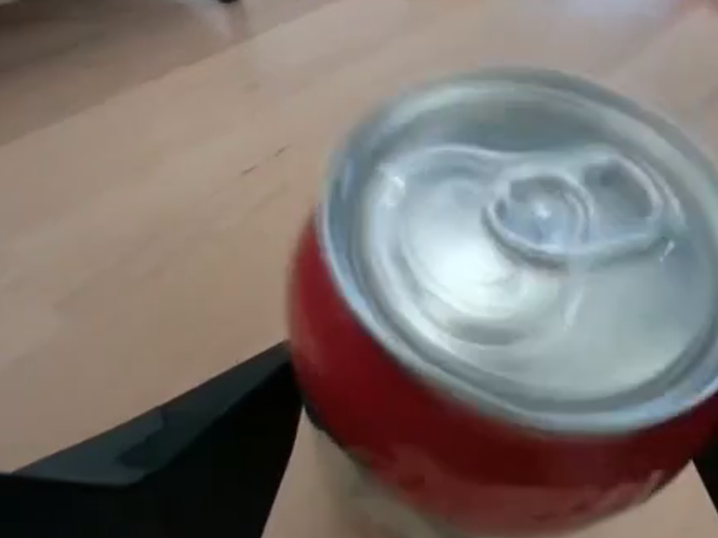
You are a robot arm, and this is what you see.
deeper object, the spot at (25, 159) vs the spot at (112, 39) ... spot at (112, 39)
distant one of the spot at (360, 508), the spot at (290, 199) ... spot at (290, 199)
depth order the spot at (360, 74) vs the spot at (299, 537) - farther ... spot at (360, 74)
